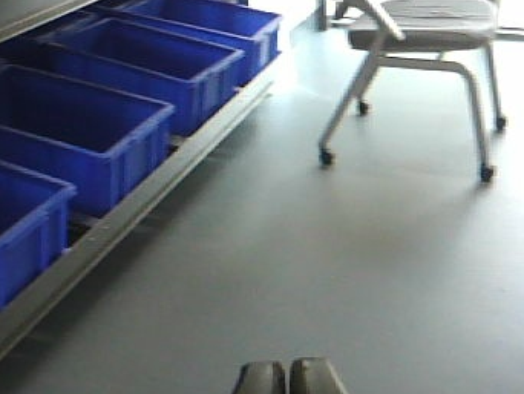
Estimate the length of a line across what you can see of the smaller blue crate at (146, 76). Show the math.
True size ≈ 52.5 cm
Endpoints: (49, 50), (229, 98)
Size in pixels = √((229 - 49)² + (98 - 50)²) = 186 px
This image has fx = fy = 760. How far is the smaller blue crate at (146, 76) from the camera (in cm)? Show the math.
Distance from the camera = focal length · true size / size in pixels = 760 · 52.5 / 186 = 214.5 cm
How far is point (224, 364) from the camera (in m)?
1.588
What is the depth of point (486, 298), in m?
1.768
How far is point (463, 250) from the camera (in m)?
1.957
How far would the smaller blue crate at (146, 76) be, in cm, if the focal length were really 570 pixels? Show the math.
Distance from the camera = focal length · true size / size in pixels = 570 · 52.5 / 186 = 160.9 cm
